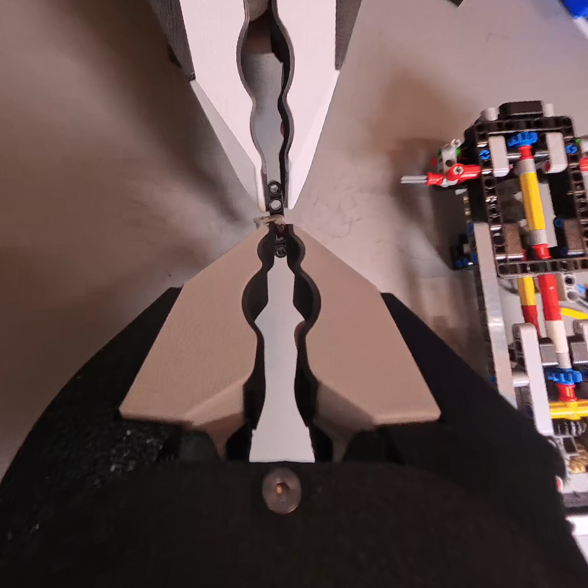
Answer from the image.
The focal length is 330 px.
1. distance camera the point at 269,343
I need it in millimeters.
195 mm, roughly.
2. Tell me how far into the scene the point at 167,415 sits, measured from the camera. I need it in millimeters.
The camera is 66 mm from the point at 167,415.
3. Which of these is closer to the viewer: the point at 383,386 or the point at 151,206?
The point at 383,386, I think.
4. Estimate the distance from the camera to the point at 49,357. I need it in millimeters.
Close to 170 mm.
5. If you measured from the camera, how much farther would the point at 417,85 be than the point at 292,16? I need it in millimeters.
About 116 mm further away.
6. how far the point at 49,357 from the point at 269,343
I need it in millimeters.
They're about 113 mm apart.
